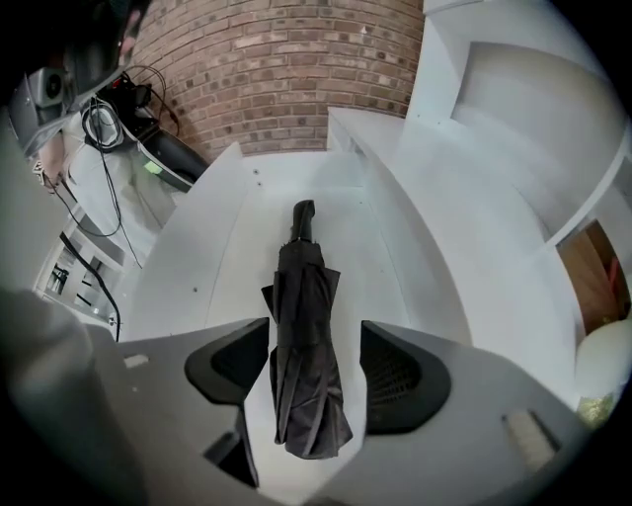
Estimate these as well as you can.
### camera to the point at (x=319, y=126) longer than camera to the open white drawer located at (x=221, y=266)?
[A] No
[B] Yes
[B]

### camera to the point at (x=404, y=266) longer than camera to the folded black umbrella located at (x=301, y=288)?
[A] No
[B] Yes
[B]

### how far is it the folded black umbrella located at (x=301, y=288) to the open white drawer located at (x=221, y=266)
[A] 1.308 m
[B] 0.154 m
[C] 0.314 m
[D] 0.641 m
[B]

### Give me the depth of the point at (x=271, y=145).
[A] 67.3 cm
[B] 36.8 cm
[A]

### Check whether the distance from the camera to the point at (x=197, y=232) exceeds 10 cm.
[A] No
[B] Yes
[B]

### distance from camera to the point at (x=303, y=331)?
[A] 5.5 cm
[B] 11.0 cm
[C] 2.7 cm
[B]

